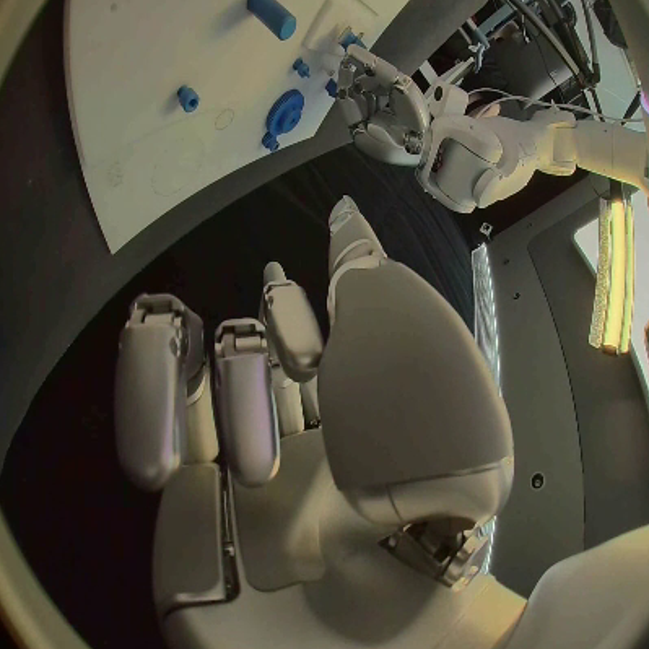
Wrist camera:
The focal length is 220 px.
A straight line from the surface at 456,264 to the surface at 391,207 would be 0.97 m long.
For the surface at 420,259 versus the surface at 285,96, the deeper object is the surface at 420,259.
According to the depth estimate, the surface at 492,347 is 1.41 m from the camera.
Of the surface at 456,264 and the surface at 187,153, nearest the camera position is the surface at 187,153.
